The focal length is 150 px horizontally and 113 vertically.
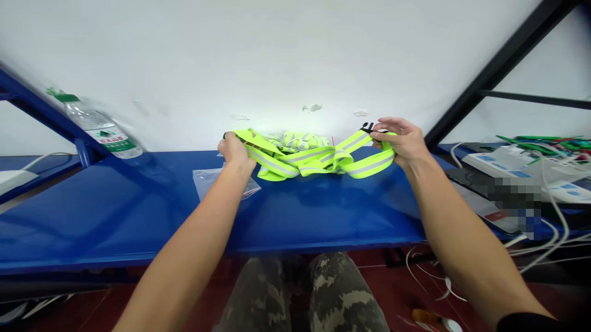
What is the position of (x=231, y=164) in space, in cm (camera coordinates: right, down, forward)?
(-11.3, -0.4, 26.1)

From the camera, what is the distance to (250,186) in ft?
1.171

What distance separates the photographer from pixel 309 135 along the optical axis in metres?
0.428

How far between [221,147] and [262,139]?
9.5 cm

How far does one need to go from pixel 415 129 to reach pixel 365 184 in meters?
0.204

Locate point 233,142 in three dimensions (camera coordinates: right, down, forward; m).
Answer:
(-0.118, -0.061, 0.279)

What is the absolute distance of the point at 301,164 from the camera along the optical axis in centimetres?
31.8

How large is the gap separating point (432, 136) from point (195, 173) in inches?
31.41

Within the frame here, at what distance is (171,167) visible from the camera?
59.4 cm

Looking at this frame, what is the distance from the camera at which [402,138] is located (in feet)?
0.852

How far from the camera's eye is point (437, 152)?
22.10 inches

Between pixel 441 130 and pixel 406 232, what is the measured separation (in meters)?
0.468

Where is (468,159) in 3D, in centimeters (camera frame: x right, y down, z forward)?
(55.5, -3.2, 46.3)

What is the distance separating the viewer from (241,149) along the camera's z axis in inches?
10.93

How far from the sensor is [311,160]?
1.062ft

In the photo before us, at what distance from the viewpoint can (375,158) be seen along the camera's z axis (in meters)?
0.281
